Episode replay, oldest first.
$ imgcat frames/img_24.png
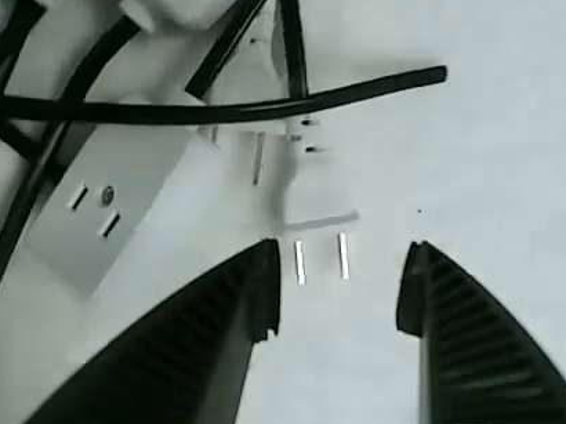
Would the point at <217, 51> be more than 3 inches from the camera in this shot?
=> Yes
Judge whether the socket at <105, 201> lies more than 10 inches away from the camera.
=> No
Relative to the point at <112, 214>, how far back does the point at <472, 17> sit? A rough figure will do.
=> The point at <472, 17> is 1 inch farther back.
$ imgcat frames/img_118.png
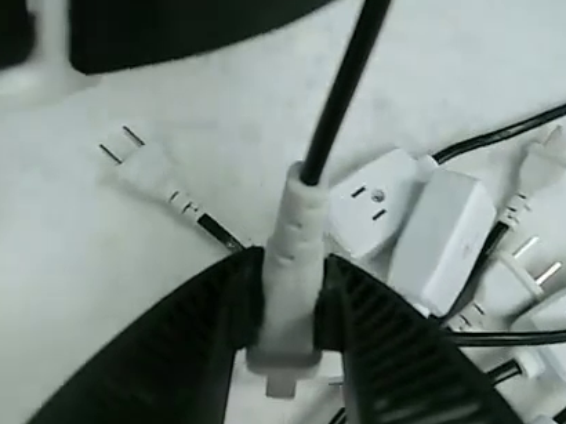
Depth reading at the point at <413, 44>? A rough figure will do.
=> 12 inches or so.
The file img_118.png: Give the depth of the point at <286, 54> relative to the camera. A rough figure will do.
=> The depth is 12 inches.
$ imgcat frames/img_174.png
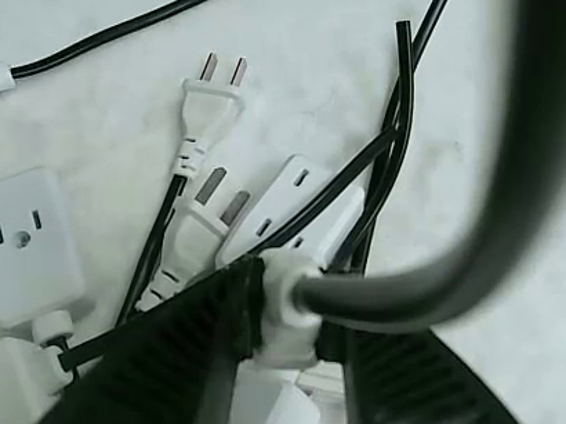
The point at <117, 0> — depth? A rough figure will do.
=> Estimated at 11 inches.
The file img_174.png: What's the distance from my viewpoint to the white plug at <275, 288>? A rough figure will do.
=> About 5 inches from the camera.
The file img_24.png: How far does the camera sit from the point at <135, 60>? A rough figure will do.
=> 7 inches from the camera.
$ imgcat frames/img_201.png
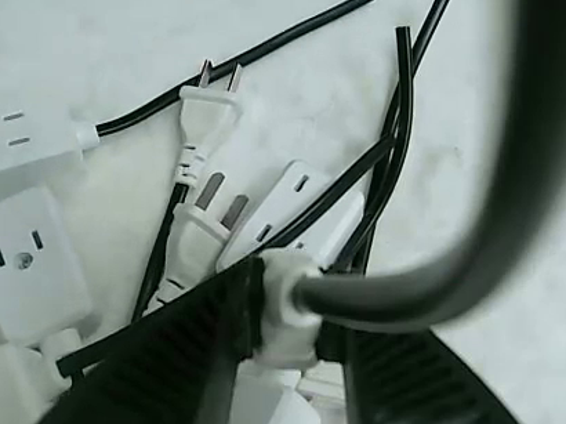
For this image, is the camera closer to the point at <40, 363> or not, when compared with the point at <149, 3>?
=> Yes
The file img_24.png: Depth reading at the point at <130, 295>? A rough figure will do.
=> The camera is 7 inches from the point at <130, 295>.
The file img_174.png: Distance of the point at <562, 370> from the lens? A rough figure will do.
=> Maybe 8 inches.
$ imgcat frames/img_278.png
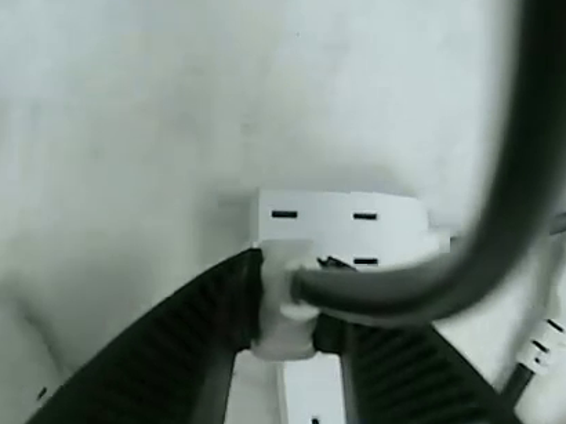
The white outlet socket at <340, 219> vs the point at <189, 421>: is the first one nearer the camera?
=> No
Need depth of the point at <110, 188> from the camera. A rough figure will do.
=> About 8 inches from the camera.
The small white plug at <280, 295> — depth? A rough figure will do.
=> Estimated at 5 inches.
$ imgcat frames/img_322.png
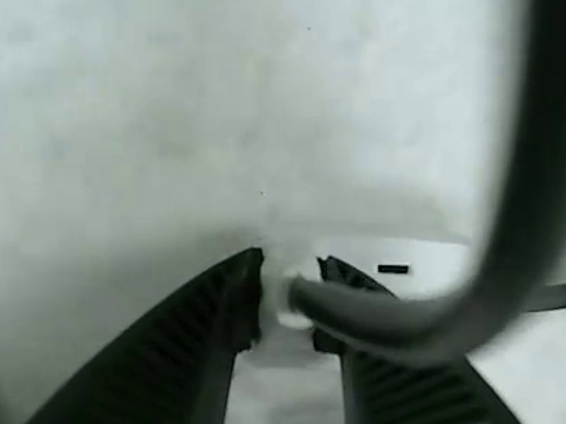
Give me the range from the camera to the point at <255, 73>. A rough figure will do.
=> Around 6 inches.
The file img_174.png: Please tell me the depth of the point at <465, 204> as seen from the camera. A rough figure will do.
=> About 9 inches from the camera.
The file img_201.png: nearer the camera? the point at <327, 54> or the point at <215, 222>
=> The point at <215, 222> is in front.
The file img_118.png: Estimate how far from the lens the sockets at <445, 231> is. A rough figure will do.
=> I'd estimate 9 inches.
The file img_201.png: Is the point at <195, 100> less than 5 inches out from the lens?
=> No
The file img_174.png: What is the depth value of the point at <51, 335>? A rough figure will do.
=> It's about 7 inches away.
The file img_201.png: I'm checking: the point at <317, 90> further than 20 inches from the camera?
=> No
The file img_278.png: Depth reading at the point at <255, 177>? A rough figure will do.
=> It's about 8 inches away.
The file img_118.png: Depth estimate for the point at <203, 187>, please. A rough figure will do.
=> Roughly 10 inches from the viewpoint.
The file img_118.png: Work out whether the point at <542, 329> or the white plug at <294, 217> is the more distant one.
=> The point at <542, 329> is more distant.
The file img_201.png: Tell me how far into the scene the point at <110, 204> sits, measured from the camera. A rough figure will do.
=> Roughly 9 inches from the viewpoint.
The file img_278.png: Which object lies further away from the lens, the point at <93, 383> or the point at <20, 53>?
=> The more distant is the point at <20, 53>.
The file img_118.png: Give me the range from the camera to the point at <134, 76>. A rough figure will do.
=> About 11 inches.
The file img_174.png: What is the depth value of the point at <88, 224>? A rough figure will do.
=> Looks like 9 inches.
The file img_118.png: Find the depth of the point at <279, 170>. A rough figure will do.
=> 11 inches from the camera.
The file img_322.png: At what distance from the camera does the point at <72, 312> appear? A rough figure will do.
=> 6 inches, roughly.
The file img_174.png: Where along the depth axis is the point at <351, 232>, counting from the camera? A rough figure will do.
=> Roughly 8 inches.
